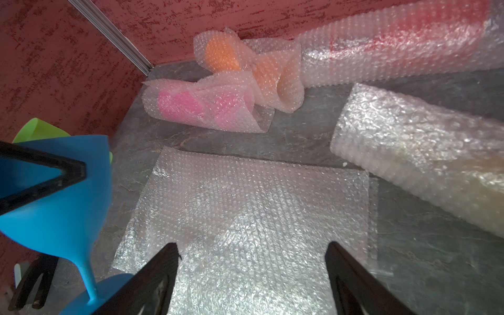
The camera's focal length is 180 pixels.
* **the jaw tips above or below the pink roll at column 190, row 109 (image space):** Below.
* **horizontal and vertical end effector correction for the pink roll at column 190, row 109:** Left: 12 cm, up: 0 cm.
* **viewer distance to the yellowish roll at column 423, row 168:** 18 cm.
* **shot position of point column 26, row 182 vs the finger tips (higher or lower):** Higher.
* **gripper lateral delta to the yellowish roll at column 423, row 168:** Right: 18 cm.
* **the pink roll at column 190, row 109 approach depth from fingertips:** 29 cm.
